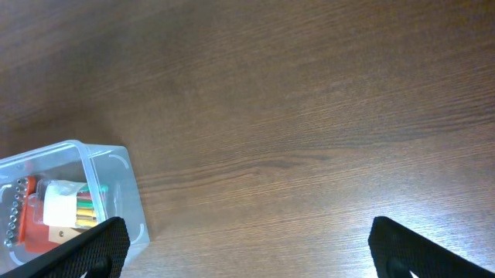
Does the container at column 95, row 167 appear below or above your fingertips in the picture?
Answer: above
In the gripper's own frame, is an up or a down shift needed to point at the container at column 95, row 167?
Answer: down
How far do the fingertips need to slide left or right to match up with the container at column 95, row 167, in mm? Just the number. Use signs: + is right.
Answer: -188
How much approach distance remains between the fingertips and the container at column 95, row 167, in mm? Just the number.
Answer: 194
